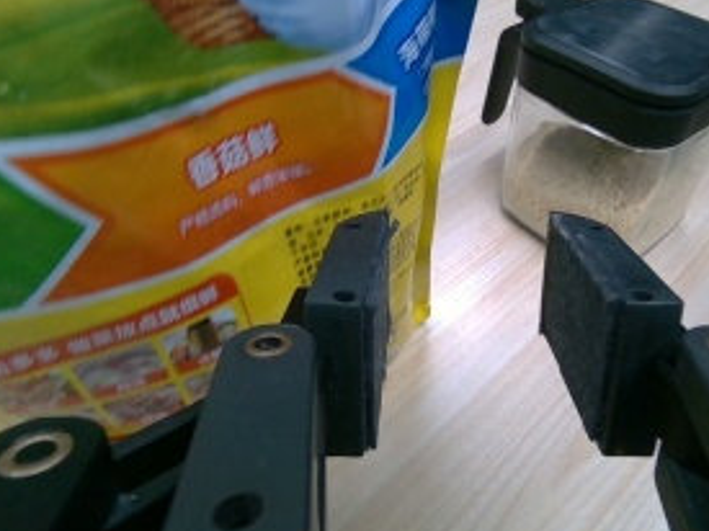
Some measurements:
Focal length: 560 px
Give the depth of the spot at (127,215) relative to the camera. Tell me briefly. Along the camera's viewing axis, the spot at (127,215) is 99 mm out.
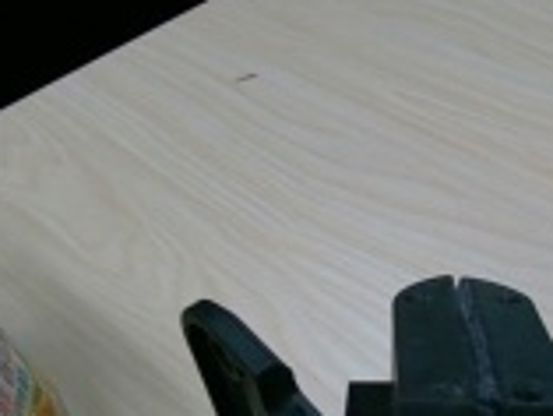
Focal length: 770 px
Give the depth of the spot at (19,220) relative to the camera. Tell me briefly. Along the camera's viewing axis, the spot at (19,220) is 433 mm out.
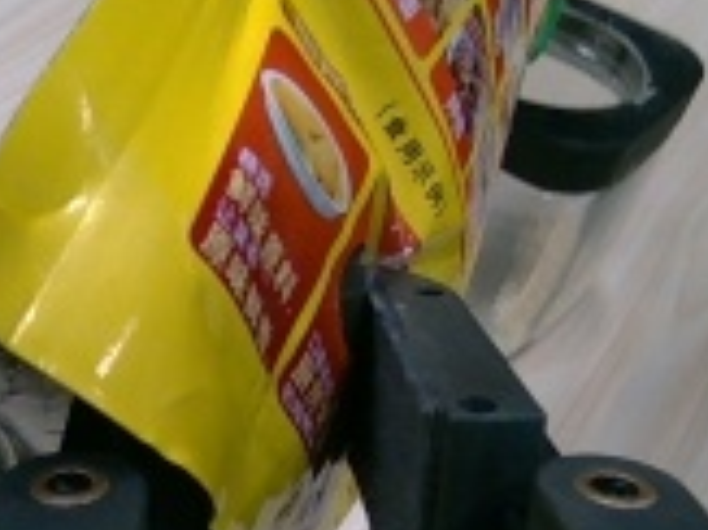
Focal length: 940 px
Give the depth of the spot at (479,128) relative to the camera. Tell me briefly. Along the camera's viewing axis, the spot at (479,128) is 142 mm out.
